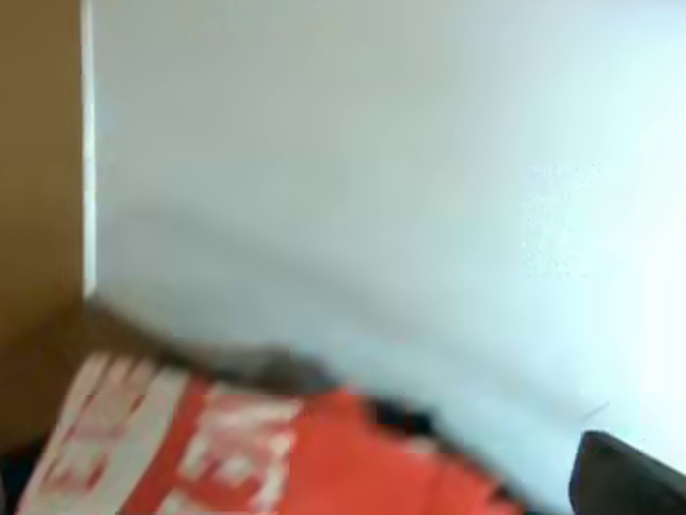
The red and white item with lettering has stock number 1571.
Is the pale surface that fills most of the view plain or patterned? Plain
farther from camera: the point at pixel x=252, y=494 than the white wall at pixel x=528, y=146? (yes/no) no
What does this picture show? A blurry close-up of a red item with white areas and unclear lettering, lying against a plain pale surface, with a brown area at the left and a dark object at the lower right.
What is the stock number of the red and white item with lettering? 1571
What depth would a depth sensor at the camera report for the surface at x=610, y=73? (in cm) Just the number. 29.2
